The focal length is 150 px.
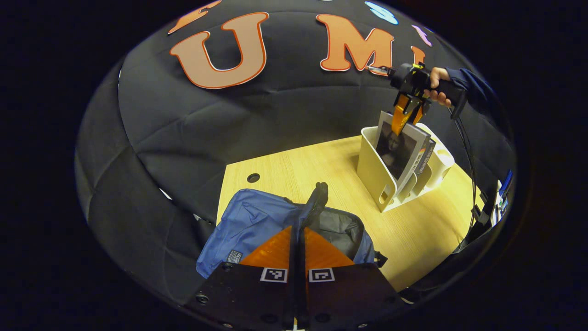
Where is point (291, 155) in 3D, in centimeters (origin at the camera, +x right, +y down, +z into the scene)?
(-0.8, -7.0, 69.7)

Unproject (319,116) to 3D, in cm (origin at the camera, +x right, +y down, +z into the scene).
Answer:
(11.5, -25.2, 59.0)

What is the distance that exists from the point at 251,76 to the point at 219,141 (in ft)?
1.13

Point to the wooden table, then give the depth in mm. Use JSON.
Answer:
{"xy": [298, 158], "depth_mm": 669}

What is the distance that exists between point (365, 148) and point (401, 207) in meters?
0.27

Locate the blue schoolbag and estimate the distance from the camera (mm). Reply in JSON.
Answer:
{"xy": [250, 223], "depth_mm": 318}

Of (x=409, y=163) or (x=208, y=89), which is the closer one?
(x=409, y=163)

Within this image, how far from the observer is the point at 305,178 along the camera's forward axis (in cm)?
57.0

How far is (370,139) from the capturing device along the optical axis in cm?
47.0

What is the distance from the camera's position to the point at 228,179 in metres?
0.62

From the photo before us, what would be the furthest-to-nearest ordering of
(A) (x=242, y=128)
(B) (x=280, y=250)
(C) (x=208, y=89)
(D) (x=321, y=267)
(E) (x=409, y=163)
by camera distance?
(A) (x=242, y=128)
(C) (x=208, y=89)
(E) (x=409, y=163)
(B) (x=280, y=250)
(D) (x=321, y=267)

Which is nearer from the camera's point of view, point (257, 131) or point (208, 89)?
point (208, 89)

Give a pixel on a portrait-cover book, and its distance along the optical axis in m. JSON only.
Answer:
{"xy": [399, 152], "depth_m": 0.310}

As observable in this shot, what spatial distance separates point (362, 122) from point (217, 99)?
2.203ft

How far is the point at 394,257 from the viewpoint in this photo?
26.4cm

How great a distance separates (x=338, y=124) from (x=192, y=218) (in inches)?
38.49

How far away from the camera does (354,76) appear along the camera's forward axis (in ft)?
1.44

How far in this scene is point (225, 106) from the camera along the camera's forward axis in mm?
463

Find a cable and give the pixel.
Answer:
(468, 152)

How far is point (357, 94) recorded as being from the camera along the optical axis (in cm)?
51.6

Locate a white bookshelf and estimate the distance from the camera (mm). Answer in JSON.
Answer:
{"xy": [379, 173], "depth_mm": 394}

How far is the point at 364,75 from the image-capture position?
437 mm
